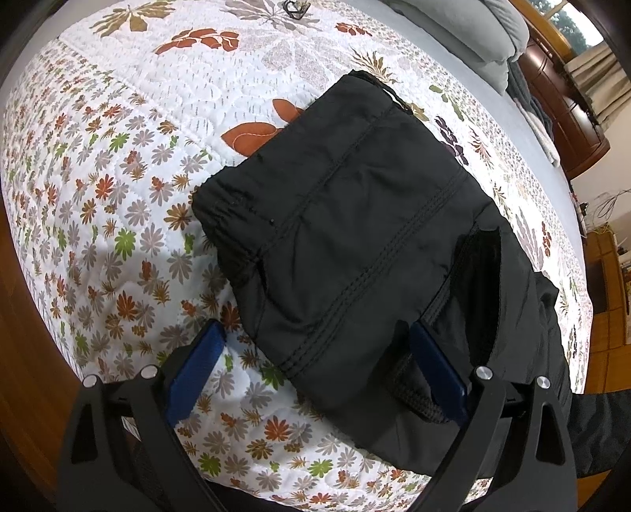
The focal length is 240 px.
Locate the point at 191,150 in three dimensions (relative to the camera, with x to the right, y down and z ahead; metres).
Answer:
(-0.070, -0.060, 0.112)

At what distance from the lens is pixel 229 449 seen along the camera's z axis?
0.084 metres

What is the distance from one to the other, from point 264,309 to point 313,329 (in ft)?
0.064

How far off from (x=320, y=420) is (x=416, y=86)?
42.6cm

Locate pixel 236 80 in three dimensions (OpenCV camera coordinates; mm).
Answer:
(-60, -132, 136)

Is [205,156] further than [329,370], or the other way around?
[205,156]

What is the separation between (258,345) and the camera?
81 millimetres

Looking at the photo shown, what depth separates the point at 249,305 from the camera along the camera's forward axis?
3.13 inches

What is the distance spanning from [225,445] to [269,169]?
0.422ft

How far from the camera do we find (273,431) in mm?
94

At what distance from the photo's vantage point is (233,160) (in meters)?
0.122

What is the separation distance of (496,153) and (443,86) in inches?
7.14

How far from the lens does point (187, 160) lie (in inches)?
4.30

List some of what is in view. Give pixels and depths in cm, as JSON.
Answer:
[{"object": "floral quilt", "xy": [118, 177], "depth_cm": 9.1}]

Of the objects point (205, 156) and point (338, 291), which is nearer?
point (338, 291)

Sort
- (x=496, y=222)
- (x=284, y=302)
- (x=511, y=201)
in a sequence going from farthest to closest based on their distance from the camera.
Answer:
(x=511, y=201) > (x=496, y=222) > (x=284, y=302)

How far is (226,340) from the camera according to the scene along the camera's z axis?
101mm

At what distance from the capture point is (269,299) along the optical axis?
0.266ft
